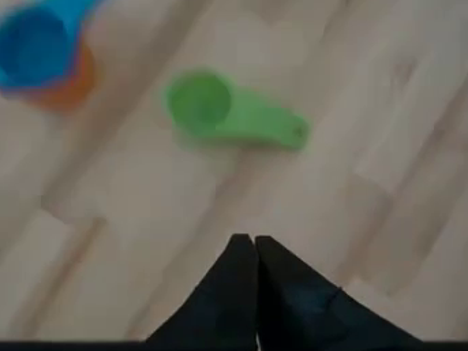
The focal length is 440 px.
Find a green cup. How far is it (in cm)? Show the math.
Pixel: (220, 111)
Endpoints: (168, 88), (298, 148)
Size in pixels = sqrt((298 - 168)^2 + (148 - 88)^2) = 143 px
Physical size: about 12.9 cm
Distance from the camera = focal length * physical size / size in pixels = 440 * 12.9 / 143 = 39.7 cm
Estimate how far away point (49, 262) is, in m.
0.400
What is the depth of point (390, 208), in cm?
39.5
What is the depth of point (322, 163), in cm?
40.4
